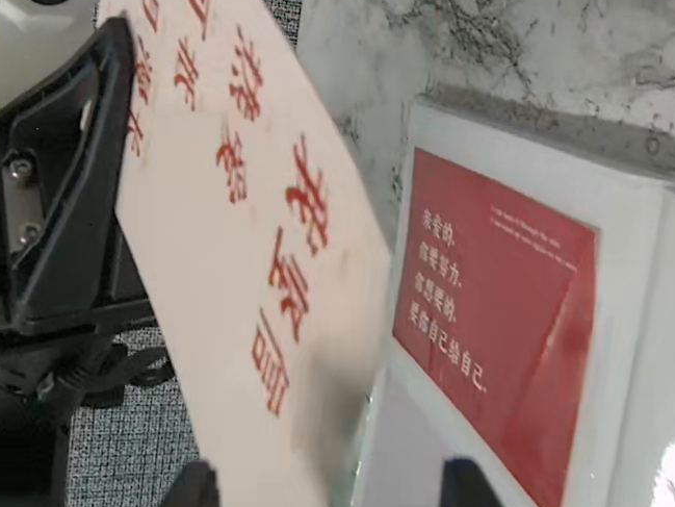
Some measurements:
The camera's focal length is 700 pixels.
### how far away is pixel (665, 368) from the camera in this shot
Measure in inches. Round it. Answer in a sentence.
The distance between the lens and pixel (665, 368) is 8 inches.

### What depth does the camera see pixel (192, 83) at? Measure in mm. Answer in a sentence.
The z-distance from the camera to pixel (192, 83) is 141 millimeters.

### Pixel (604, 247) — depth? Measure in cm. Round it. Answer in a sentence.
Pixel (604, 247) lies at roughly 23 centimeters from the camera.

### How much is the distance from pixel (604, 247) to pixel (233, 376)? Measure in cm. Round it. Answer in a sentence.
A string stretched from pixel (604, 247) to pixel (233, 376) would measure 14 centimeters.

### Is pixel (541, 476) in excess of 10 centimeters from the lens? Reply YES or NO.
YES

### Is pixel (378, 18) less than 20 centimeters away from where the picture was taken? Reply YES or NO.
NO

